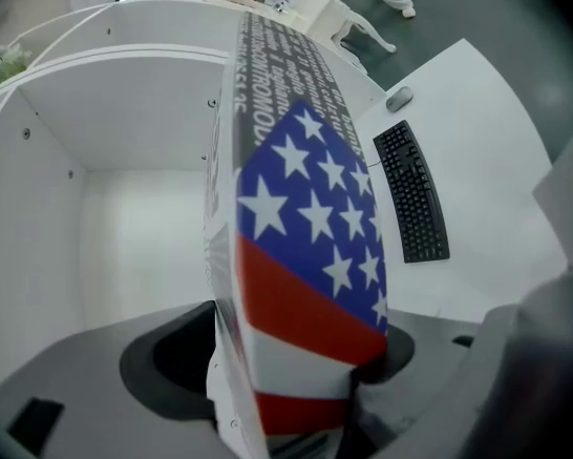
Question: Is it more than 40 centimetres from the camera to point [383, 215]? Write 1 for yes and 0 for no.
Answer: 1

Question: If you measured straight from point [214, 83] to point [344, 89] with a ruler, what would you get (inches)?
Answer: 19.3 inches

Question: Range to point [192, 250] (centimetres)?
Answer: 27.3 centimetres

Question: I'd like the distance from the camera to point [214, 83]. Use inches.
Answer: 5.0 inches

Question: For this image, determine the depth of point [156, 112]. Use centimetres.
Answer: 13.6 centimetres

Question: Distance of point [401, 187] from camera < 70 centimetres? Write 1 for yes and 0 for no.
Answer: 1

